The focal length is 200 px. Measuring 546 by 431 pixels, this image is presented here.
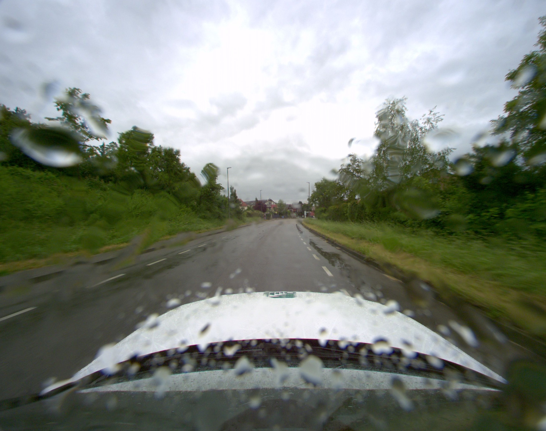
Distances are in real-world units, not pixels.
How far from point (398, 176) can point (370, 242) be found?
7.99 metres

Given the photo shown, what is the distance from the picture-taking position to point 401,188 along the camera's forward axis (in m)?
16.9

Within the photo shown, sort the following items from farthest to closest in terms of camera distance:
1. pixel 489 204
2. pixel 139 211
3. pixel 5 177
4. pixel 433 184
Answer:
pixel 139 211
pixel 433 184
pixel 5 177
pixel 489 204

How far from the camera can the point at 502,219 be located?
689cm

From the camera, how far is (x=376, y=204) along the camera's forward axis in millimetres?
17203

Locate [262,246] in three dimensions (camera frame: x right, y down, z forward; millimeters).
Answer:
(-690, 1589, 10248)

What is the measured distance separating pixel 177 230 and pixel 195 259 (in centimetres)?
948

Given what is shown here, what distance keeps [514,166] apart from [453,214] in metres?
2.43

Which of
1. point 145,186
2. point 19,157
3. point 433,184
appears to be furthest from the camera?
point 145,186

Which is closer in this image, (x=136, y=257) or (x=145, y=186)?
(x=136, y=257)

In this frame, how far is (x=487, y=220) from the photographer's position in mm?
7178

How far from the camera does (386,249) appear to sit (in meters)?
7.02

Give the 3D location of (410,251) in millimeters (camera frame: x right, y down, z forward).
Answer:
(3928, 1093, 6027)

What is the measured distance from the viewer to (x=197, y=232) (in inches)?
676

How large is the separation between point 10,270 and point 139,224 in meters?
8.37

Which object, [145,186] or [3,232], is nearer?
[3,232]

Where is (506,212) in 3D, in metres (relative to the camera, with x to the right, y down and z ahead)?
(7.51, -0.06, 6.68)

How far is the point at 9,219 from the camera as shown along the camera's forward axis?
807 centimetres

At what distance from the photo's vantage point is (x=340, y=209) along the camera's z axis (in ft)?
92.6

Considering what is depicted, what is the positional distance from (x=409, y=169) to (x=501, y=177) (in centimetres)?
726

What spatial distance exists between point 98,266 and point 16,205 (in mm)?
6060

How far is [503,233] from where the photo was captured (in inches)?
252

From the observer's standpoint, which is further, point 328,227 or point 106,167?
point 106,167
